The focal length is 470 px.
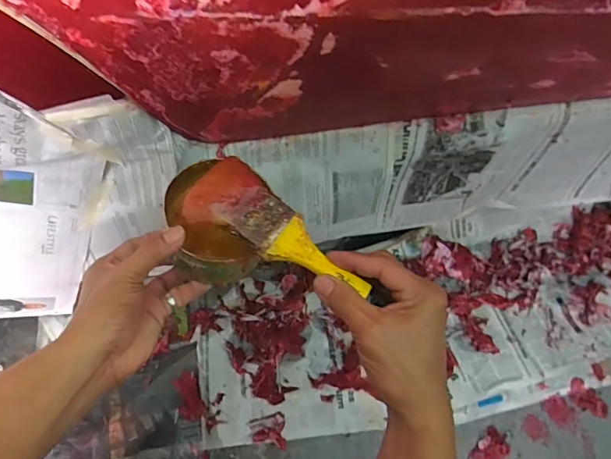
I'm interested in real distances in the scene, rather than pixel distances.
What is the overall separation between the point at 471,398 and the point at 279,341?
303mm

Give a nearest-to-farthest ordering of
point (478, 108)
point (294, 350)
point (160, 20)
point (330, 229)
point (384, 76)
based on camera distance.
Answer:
point (160, 20) → point (384, 76) → point (478, 108) → point (330, 229) → point (294, 350)

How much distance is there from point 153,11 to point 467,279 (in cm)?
67.4

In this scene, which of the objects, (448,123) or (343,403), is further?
(343,403)

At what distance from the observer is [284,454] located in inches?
26.20

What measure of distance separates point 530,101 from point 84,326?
0.52 metres

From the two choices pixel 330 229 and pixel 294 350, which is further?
pixel 294 350

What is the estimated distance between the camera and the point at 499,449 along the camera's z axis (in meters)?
0.70

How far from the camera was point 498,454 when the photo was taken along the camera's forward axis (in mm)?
697

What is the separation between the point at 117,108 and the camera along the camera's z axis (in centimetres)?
37.7

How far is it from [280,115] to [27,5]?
0.23 meters

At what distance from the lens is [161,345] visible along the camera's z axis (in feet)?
2.35

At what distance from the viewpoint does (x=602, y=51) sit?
0.46 meters

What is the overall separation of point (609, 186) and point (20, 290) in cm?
87.1

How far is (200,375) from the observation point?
0.69 m

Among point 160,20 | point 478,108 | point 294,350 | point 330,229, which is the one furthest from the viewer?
point 294,350

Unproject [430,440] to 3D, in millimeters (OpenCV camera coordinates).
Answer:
(86, 145, 328)

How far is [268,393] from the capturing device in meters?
0.70

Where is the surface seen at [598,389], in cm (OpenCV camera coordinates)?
(44.7, 24.6, 74.9)

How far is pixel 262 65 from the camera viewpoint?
1.230 ft

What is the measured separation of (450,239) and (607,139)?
29.4 cm

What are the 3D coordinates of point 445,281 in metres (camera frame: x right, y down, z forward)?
(0.239, 0.089, 0.819)
